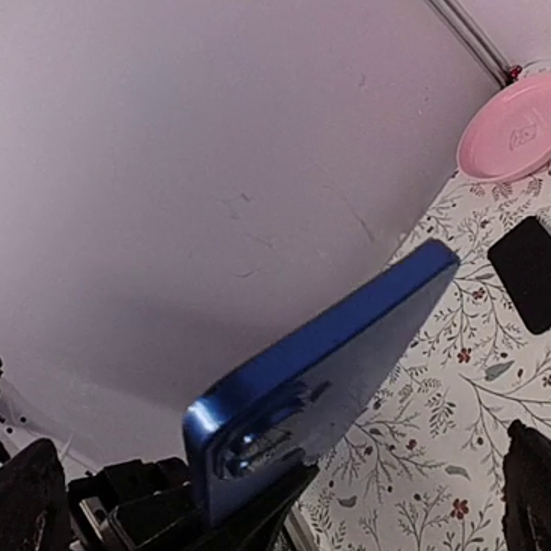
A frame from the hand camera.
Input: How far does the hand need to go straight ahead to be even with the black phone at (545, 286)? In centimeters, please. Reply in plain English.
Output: Around 30.9 cm to go.
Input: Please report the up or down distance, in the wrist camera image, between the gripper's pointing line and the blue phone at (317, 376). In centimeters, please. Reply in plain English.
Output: Around 1.9 cm up, I think.
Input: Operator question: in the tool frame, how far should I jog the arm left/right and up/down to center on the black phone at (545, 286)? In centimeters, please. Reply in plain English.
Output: Move 25.8 cm to the right and 17.2 cm down.
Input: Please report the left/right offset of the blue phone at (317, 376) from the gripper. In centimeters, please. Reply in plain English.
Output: 0.6 cm to the right.
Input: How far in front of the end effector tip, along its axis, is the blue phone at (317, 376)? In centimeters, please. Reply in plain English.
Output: Roughly 0.8 cm ahead of the tips.
